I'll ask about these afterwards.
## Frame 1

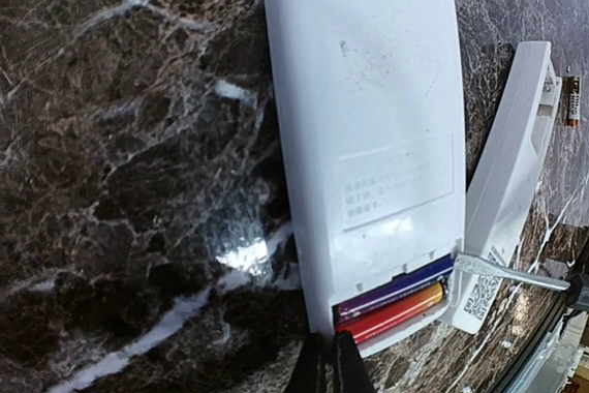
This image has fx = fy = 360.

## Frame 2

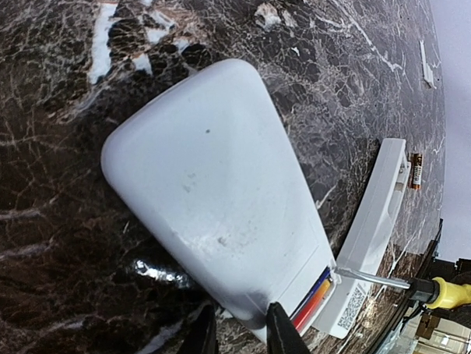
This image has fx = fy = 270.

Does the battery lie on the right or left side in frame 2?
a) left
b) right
b

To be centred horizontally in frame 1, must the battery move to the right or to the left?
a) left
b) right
a

